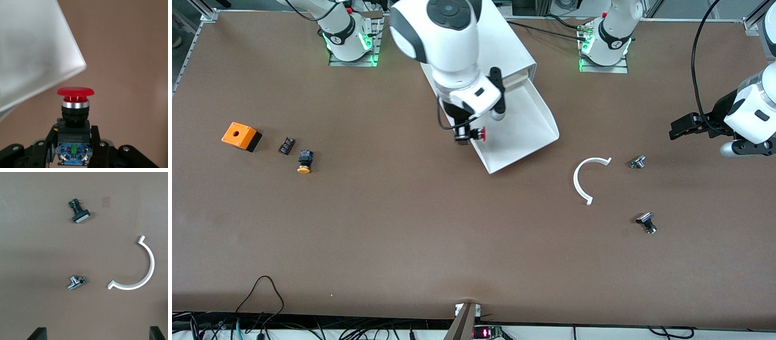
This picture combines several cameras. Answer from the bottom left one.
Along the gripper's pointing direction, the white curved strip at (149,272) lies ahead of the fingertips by 38.0 centimeters.
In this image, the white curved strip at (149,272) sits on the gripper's right.
